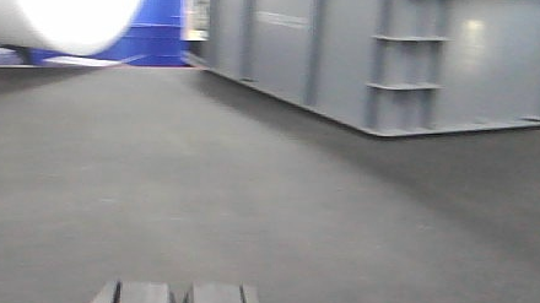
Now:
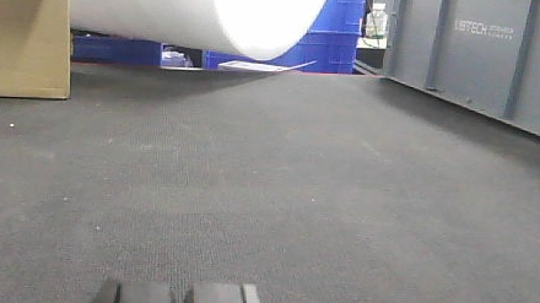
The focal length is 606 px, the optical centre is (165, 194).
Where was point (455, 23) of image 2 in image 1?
[258, 15]
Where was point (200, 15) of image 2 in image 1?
[4, 9]
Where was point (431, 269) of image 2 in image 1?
[211, 262]
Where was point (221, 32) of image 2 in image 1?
[30, 27]
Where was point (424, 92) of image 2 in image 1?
[238, 82]
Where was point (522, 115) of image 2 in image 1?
[318, 101]
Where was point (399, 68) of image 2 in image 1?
[216, 59]
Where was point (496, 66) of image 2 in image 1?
[294, 55]
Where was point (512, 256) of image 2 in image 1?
[290, 241]
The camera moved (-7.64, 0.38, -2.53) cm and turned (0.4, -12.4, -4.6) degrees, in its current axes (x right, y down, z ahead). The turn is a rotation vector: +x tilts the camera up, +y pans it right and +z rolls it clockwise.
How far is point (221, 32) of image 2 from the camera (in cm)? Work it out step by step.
In image 1: (30, 27)
Lens distortion: small
Corrected for the turn = (30, 27) rotated by (-0.4, 12.4, 4.6) degrees = (177, 30)
Disparity in x = 177 - 221 = -44 px
Pixels from centre = 177 - 165 = 12 px
Depth = (focal length · move right - pixels from centre · move ahead) / disparity = (606 · (-7.64) - 12 · (-2.53)) / (-44) = (-4629.84 - (-30.36)) / (-44) = -4599.48 / (-44) = 104.5 cm
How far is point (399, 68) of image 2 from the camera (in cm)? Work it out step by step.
In image 1: (216, 59)
Lens distortion: small
Corrected for the turn = (216, 59) rotated by (-0.4, 12.4, 4.6) degrees = (364, 68)
Disparity in x = 364 - 399 = -35 px
Pixels from centre = 364 - 165 = 199 px
Depth = (focal length · move right - pixels from centre · move ahead) / disparity = (606 · (-7.64) - 199 · (-2.53)) / (-35) = (-4629.84 - (-503.47)) / (-35) = -4126.37 / (-35) = 117.9 cm
